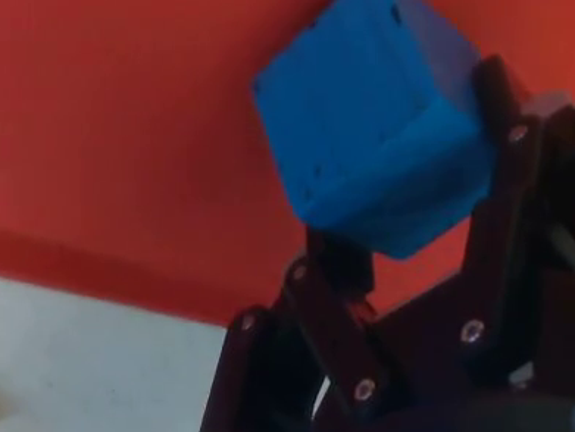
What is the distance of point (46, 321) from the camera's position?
351 millimetres

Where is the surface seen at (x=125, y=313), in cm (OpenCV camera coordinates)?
(-6.4, 3.9, 35.3)

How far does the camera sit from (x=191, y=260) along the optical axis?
33.5 cm

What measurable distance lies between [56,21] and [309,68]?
7.9 centimetres

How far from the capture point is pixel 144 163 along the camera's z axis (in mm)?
302

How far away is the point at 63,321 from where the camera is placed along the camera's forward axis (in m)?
0.35

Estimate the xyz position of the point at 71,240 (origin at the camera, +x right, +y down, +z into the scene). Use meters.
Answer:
(-0.077, 0.009, 0.320)

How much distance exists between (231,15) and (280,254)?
0.10 metres

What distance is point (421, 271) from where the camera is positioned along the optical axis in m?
0.36

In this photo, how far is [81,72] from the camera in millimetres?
276

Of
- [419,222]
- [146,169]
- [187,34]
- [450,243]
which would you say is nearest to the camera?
[419,222]

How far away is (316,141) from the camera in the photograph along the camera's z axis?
0.23m

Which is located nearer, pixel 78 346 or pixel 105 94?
pixel 105 94

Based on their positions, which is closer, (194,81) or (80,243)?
(194,81)

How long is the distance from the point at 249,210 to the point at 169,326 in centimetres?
7.1

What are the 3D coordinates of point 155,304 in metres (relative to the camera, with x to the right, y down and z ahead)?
(-0.051, 0.034, 0.344)

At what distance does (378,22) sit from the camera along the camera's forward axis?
0.729ft

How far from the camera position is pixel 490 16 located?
281 millimetres

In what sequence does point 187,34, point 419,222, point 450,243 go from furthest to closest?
1. point 450,243
2. point 187,34
3. point 419,222

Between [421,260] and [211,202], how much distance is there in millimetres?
90

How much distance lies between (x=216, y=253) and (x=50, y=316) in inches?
2.84
